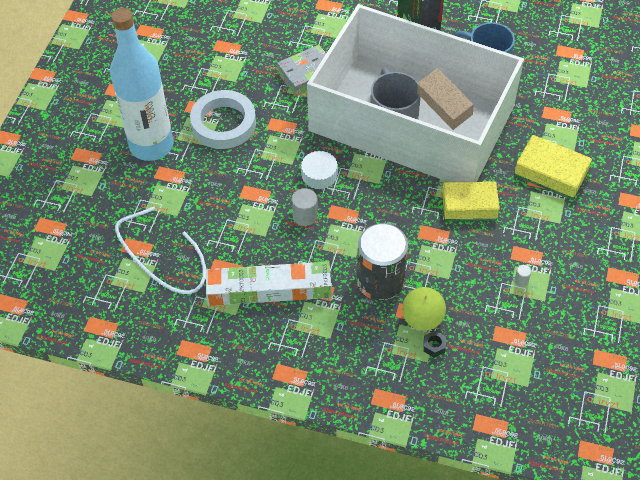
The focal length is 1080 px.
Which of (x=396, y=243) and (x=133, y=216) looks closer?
(x=396, y=243)

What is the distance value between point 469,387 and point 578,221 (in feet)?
1.16

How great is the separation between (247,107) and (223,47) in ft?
0.57

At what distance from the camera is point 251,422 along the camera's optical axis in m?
2.35

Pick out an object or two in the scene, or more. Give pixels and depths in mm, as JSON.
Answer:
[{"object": "sponge", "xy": [552, 167], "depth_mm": 1750}, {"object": "cylinder", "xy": [304, 207], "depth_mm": 1697}]

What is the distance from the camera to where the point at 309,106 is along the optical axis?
1.79 metres

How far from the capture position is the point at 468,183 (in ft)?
5.70

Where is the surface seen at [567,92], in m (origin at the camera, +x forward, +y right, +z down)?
(1.885, 0.434, -0.259)

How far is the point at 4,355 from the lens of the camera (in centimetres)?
244.5

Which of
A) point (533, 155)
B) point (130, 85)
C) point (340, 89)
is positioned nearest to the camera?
point (130, 85)

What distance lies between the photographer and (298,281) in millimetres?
1637

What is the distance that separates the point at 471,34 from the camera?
1842 mm

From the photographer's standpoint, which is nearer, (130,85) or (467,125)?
(130,85)

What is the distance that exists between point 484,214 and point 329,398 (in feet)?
1.31

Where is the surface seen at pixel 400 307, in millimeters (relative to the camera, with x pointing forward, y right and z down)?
(1650, 124, 104)

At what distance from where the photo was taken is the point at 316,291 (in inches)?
64.62

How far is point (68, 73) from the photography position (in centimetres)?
192.5

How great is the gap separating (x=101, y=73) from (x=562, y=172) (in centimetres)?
82.7
